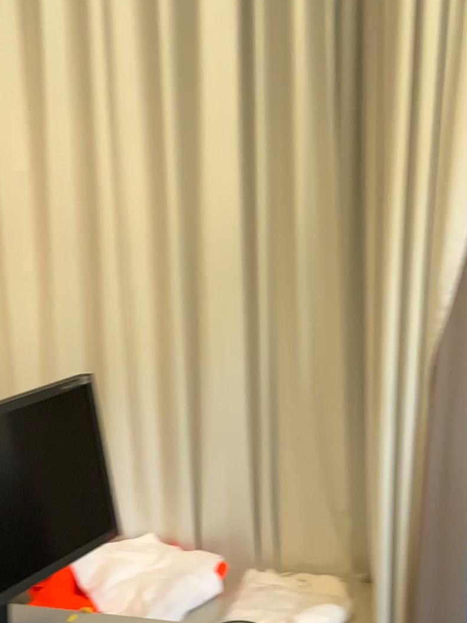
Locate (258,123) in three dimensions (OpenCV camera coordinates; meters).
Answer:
(0.05, -0.40, 2.04)

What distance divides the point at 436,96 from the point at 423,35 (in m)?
0.12

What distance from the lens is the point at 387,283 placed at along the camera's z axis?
1.91m

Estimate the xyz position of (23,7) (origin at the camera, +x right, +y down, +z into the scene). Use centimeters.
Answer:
(-46, -67, 212)

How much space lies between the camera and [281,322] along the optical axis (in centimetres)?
215

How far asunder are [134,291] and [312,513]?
0.68m

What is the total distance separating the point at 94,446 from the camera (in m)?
2.01

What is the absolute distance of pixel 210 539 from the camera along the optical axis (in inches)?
92.4

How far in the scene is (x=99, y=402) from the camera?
233cm

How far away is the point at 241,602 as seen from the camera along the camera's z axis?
2.15 meters

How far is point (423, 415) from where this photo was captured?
6.23ft

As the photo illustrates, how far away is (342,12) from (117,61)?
1.64 feet

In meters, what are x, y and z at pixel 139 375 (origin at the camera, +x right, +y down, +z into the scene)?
(-0.23, 0.16, 2.29)

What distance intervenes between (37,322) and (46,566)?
65 centimetres

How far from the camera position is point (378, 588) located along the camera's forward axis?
1.99 meters

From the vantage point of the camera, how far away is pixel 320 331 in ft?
7.02
